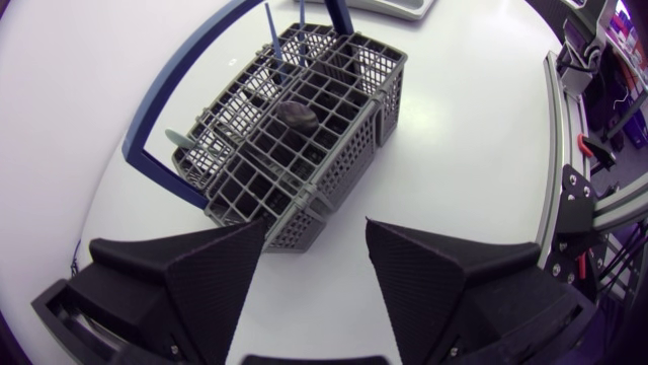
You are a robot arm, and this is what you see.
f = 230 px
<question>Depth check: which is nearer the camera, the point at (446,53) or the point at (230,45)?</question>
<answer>point at (446,53)</answer>
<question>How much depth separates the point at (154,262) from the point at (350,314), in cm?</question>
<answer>18.1</answer>
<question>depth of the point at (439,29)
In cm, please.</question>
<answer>33.9</answer>
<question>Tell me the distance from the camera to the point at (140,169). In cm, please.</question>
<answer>11.1</answer>
